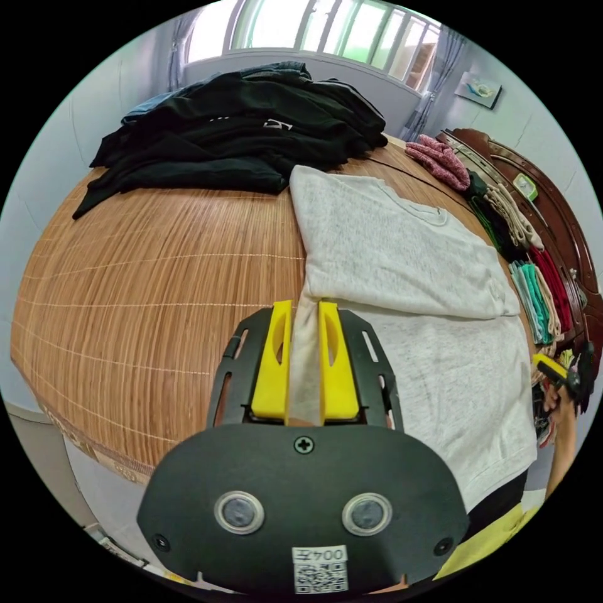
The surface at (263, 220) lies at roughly 28.7 centimeters from the camera.
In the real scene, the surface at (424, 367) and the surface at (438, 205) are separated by 67.0 centimeters, point to point.
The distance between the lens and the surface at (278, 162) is 32.4 centimeters.
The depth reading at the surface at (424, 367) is 21.5 centimeters.
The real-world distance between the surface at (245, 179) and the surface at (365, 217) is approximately 26.5 centimeters.
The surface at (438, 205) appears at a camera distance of 50.7 centimeters.
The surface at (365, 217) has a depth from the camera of 33.5 centimeters.
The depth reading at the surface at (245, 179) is 30.1 centimeters.
